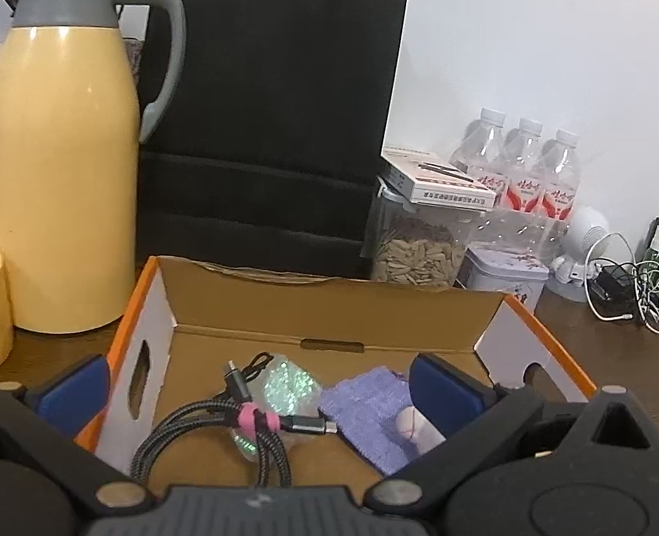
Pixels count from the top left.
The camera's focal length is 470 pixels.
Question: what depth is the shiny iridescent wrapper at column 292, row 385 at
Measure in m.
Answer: Looks like 0.276m.

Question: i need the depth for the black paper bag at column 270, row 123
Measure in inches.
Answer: The camera is 17.6in from the black paper bag at column 270, row 123.

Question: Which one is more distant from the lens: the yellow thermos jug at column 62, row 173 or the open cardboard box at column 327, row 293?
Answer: The farther one is the open cardboard box.

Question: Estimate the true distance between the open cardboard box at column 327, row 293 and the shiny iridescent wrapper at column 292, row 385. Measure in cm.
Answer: Best guess: 13.4cm.

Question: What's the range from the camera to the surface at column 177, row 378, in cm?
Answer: I'd say 33.9cm.

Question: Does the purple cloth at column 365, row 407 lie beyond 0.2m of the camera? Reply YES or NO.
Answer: YES

